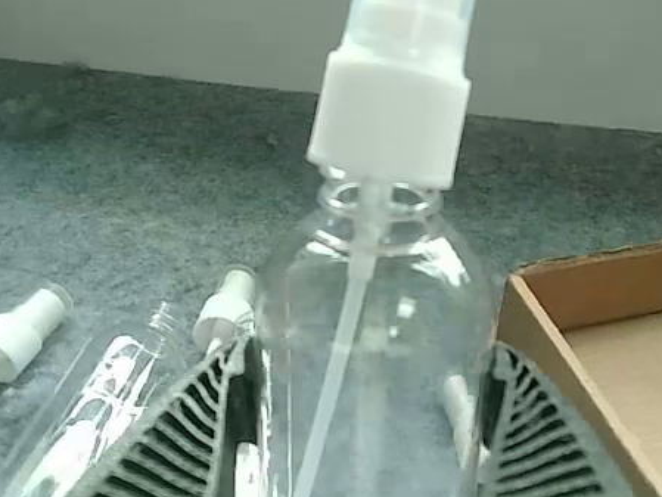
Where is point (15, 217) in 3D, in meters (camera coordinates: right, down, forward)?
(-0.163, -0.016, 0.355)

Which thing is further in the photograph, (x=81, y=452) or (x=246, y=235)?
(x=246, y=235)

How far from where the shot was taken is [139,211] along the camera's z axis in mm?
363

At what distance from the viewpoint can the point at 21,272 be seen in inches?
12.76

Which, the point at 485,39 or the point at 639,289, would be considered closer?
the point at 639,289

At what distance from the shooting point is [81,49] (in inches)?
18.99

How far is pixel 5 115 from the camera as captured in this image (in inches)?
16.92

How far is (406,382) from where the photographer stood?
10.5 cm

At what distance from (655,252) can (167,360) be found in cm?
21.6

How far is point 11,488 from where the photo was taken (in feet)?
0.790

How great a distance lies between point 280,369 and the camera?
0.363 feet

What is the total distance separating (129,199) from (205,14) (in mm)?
158

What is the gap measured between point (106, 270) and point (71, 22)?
234 millimetres

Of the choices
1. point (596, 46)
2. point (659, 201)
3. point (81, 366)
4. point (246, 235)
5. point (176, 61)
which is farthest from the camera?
point (176, 61)

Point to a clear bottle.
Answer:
(373, 306)

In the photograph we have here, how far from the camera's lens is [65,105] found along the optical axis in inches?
17.55

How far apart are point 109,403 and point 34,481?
0.123 feet

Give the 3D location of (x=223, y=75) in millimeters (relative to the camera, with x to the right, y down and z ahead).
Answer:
(-77, -123, 476)
